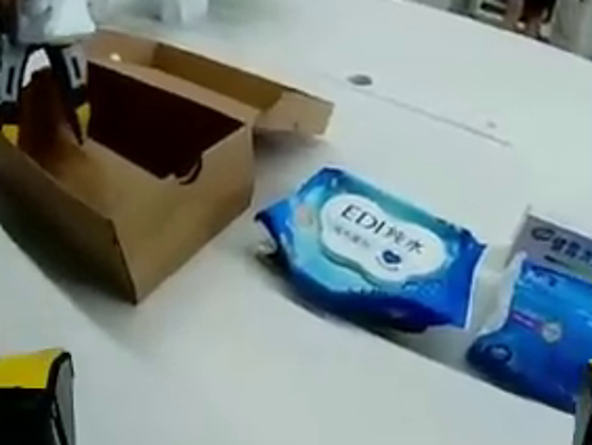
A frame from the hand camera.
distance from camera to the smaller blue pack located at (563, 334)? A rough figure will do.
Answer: 0.27 m
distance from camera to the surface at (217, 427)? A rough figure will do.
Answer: 0.27 m
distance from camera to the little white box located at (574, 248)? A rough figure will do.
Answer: 0.33 m
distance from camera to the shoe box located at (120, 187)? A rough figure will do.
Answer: 0.43 m
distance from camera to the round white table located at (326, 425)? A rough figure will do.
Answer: 0.27 m
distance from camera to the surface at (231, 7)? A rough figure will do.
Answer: 0.92 m
